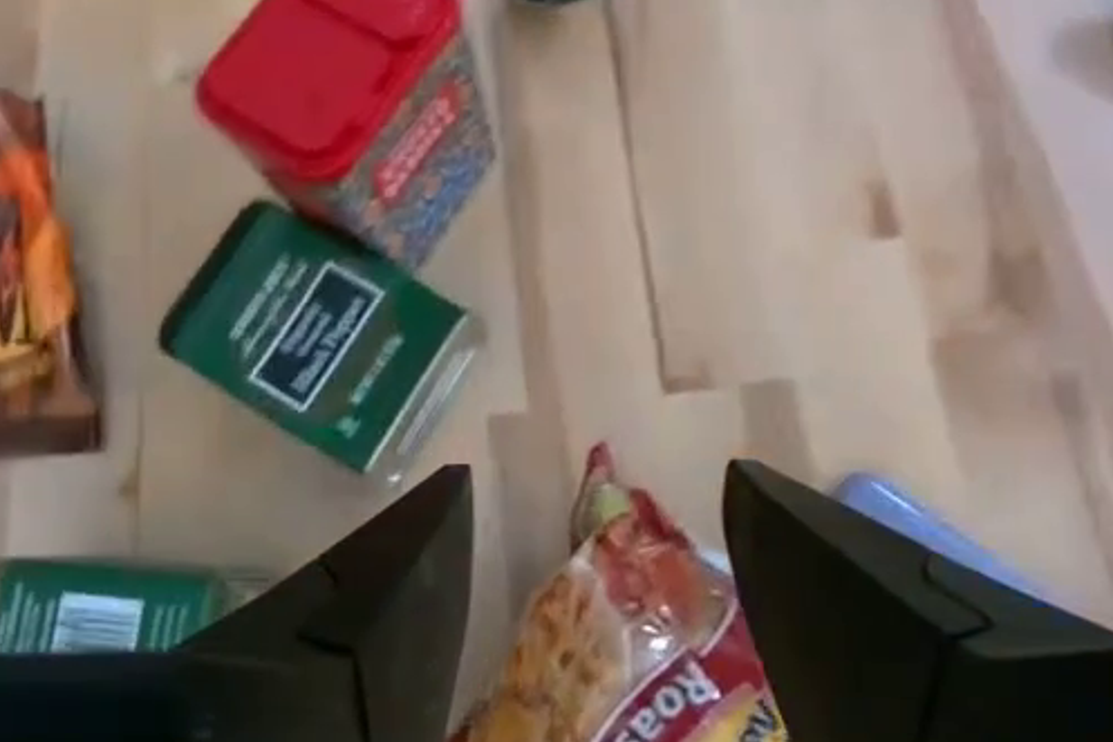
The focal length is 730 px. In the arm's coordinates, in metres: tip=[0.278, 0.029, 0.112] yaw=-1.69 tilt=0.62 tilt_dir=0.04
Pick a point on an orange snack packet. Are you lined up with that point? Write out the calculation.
Orange snack packet: pixel (603, 651)
Where the gripper would land, going straight down: (623, 531)
Error right in the picture ≈ -0.006 m
Error up in the picture ≈ -0.029 m
Picture right, in the arm's axes = (cos(yaw), sin(yaw)) = (cos(-1.69), sin(-1.69)) = (-0.119, -0.993)
Picture up, in the arm's axes = (-sin(yaw), cos(yaw)) = (0.993, -0.119)
Move = error right × picture right + error up × picture up = -0.006 × (-0.119, -0.993) + (-0.029) × (0.993, -0.119) = (-0.028, 0.009) m
Target = tip + move = (0.278, 0.029) + (-0.028, 0.009) = (0.250, 0.038) m
Length of the move = √((-0.028)² + 0.009²) = 0.029 m
Lined up (within 0.02 m)? 0.029 ≥ 0.02, so no
